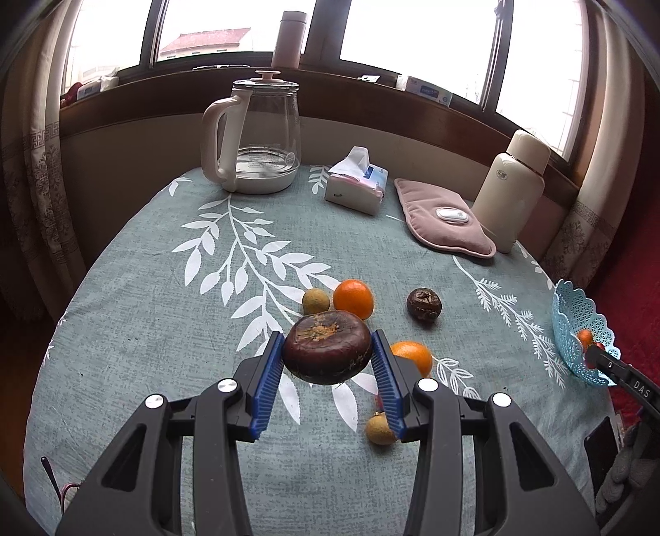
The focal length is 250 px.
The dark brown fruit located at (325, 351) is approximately 4 cm in width.
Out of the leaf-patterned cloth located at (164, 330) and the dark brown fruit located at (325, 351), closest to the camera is the dark brown fruit.
